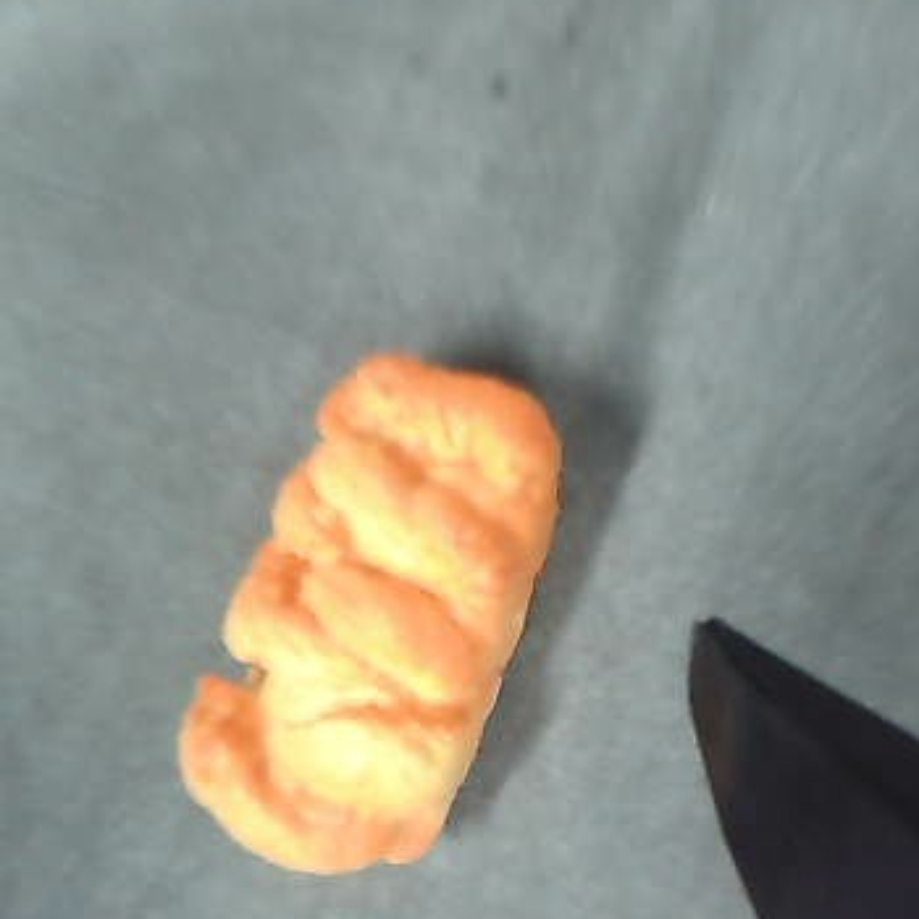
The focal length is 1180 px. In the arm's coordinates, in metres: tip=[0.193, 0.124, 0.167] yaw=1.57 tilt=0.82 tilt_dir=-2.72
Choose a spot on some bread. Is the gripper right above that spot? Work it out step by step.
Bread: at (374, 620)
Spot straight below the gripper: (597, 749)
Gap right in the image ≈ -0.033 m
Gap up in the image ≈ 0.021 m
Image right, in the arm's axes = (cos(yaw), sin(yaw)) = (cos(1.57), sin(1.57)) = (0.001, 1.000)
Image up, in the arm's axes = (-sin(yaw), cos(yaw)) = (-1.000, 0.001)
Move = gap right * image right + gap up * image up = -0.033 * (0.001, 1.000) + 0.021 * (-1.000, 0.001) = (-0.021, -0.033) m
New position = tip + move = (0.193, 0.124) + (-0.021, -0.033) = (0.172, 0.091) m
Length of the move = sqrt((-0.021)^2 + (-0.033)^2) = 0.039 m
Lined up (within 0.02 m)? 0.039 >= 0.02, so no
